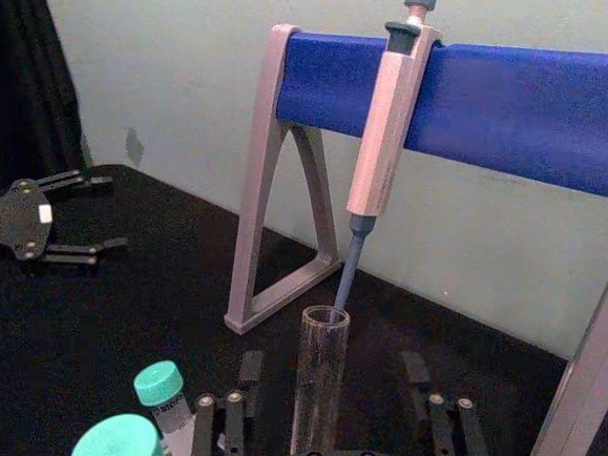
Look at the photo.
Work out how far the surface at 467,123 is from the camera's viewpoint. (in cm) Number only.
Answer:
24.8
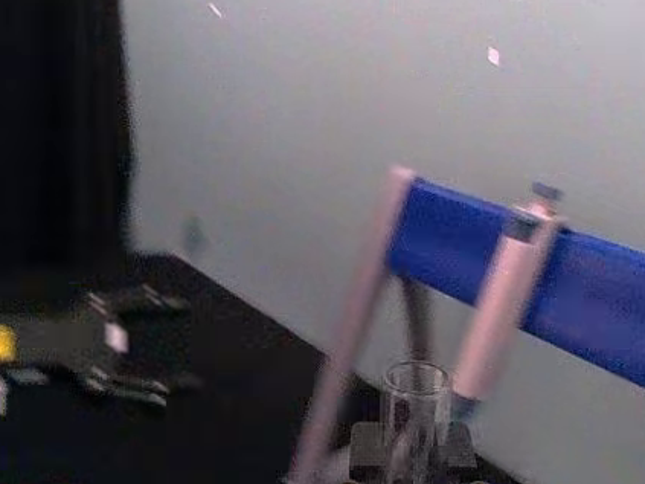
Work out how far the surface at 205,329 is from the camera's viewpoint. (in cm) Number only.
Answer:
76.0
